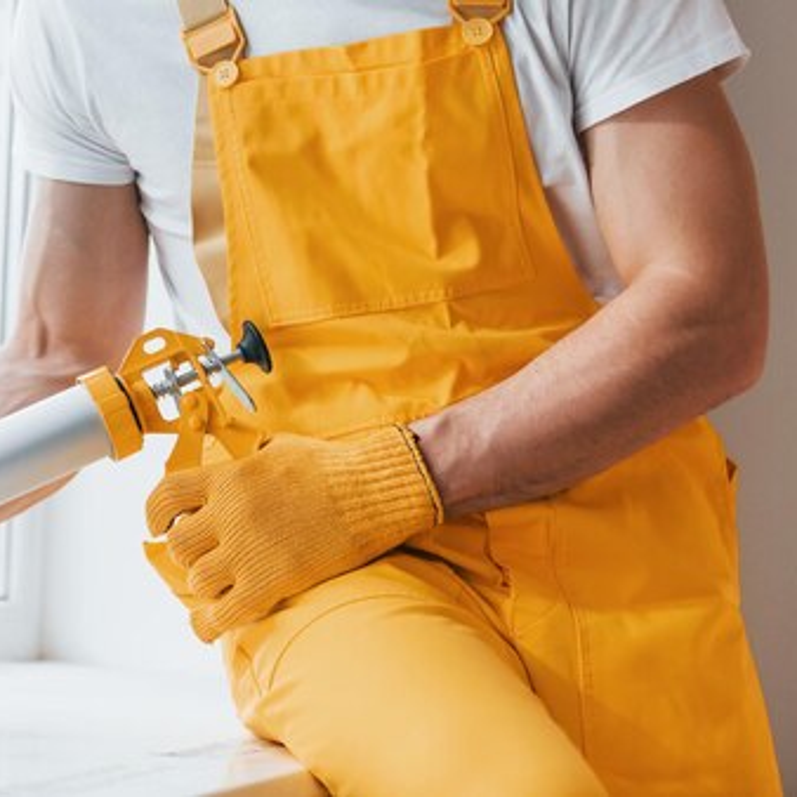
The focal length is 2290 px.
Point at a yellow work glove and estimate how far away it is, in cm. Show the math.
Position in the image: (288, 519)
Edge pixels: (173, 560), (425, 470)
Size in the image = √((425 - 173)² + (560 - 470)²) = 268 px
Actual size ≈ 15.5 cm
Distance = focal length × actual size / size in the image = 2290 × 15.5 / 268 = 132.4 cm
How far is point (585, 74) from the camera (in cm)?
138.7
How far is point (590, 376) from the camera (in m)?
1.33
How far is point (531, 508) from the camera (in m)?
1.35
